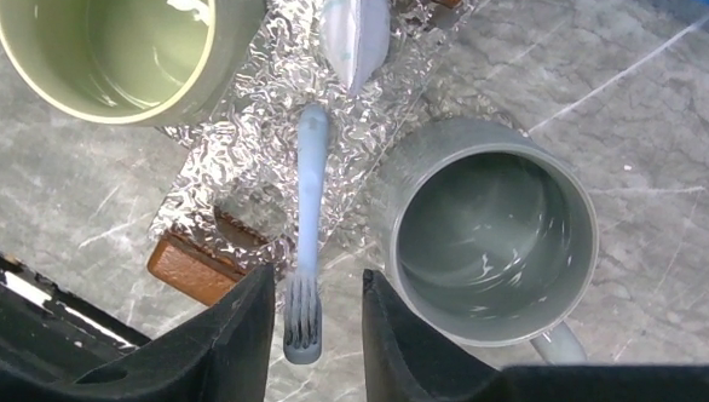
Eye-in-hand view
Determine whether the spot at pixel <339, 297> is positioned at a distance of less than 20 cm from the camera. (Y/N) N.
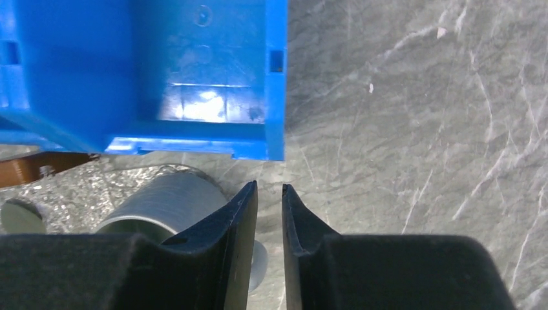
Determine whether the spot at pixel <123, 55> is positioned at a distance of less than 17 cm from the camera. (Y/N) N.
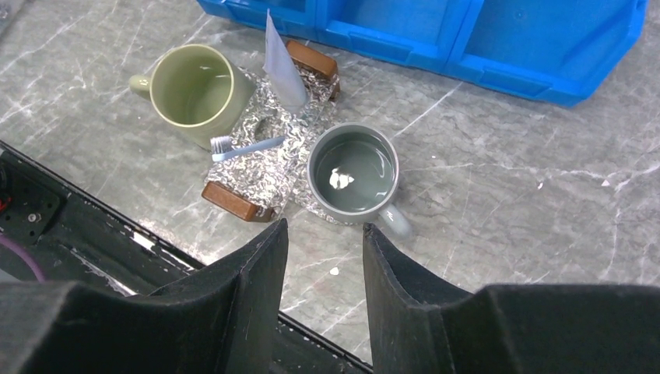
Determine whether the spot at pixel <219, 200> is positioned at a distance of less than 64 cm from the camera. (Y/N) Y.
